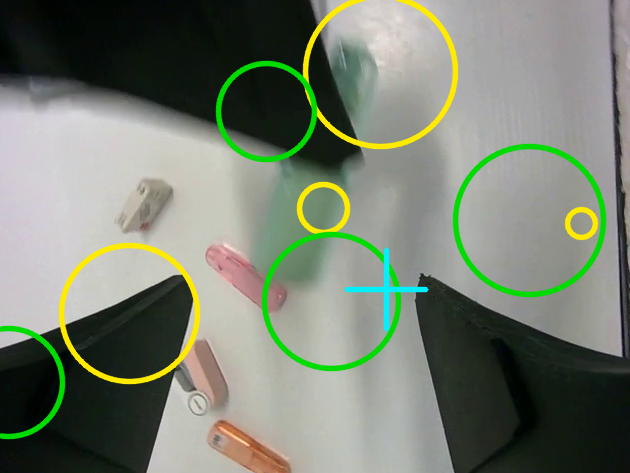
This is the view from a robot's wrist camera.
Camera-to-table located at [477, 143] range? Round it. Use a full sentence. The table located at [477, 143] is at a depth of 12 inches.
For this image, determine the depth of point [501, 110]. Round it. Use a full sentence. In this image, the depth of point [501, 110] is roughly 11 inches.
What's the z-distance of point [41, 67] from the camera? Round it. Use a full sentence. In this image, the depth of point [41, 67] is roughly 3 inches.
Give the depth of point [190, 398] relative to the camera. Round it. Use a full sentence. From the lens, point [190, 398] is about 15 inches away.
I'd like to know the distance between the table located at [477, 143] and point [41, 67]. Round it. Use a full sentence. A string stretched from the table located at [477, 143] to point [41, 67] would measure 11 inches.
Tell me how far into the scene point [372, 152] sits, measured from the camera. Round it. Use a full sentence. The depth at point [372, 152] is 13 inches.
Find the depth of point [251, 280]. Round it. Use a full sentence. From where the picture was taken, point [251, 280] is about 14 inches away.
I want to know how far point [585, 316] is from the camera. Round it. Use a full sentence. Point [585, 316] appears at a camera distance of 11 inches.
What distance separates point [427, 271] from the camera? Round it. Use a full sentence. The distance between the lens and point [427, 271] is 13 inches.
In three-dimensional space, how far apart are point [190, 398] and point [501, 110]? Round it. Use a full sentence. The vector from point [190, 398] to point [501, 110] has a length of 14 inches.
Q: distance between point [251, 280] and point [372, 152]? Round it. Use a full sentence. From point [251, 280] to point [372, 152] it is 6 inches.
